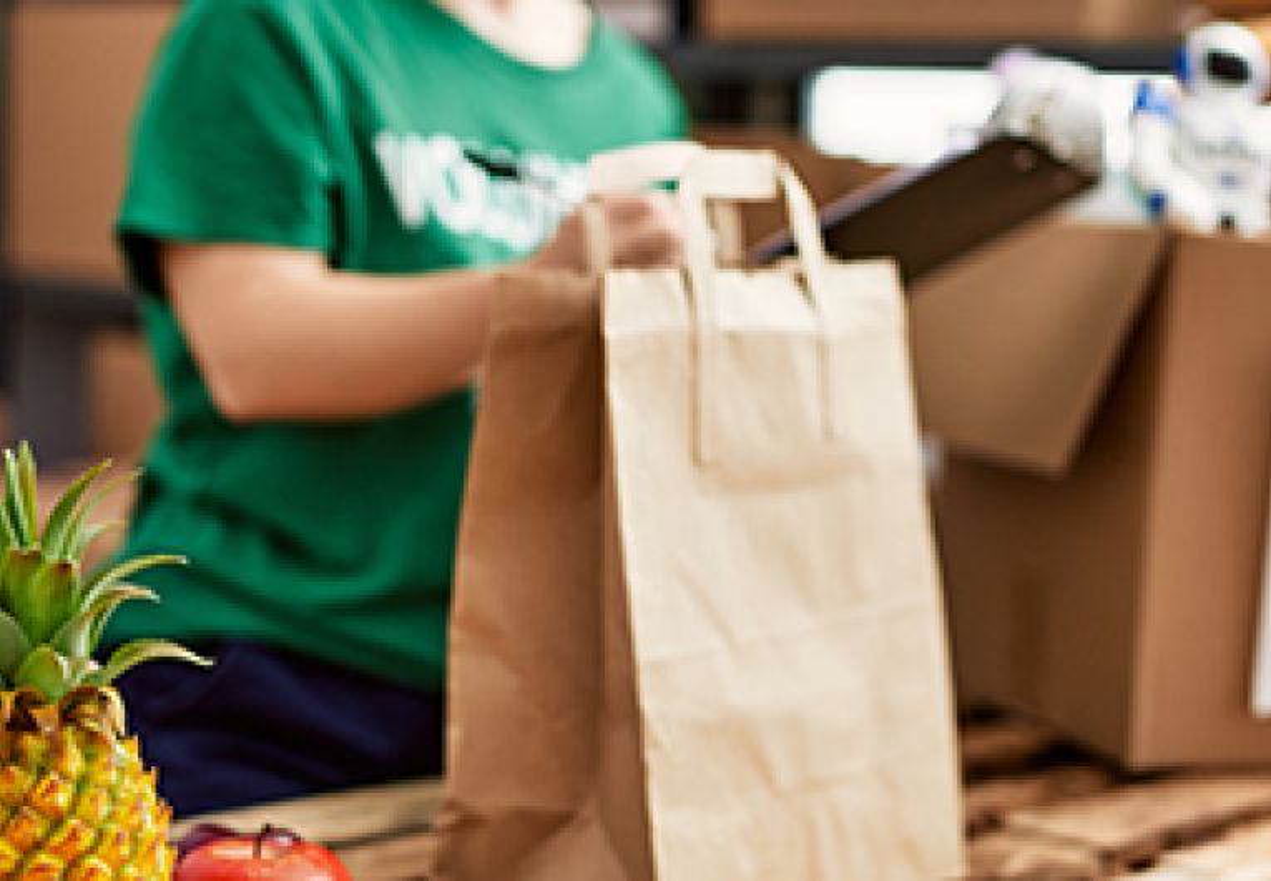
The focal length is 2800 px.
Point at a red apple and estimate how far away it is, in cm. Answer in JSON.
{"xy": [255, 856], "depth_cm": 141.5}
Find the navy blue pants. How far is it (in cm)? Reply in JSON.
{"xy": [274, 728], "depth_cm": 176.6}
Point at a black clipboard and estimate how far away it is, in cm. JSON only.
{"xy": [944, 205], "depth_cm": 175.3}
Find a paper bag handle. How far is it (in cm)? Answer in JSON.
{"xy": [703, 248], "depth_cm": 154.2}
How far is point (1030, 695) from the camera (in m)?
1.98
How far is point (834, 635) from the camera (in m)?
1.62
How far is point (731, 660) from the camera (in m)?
1.56
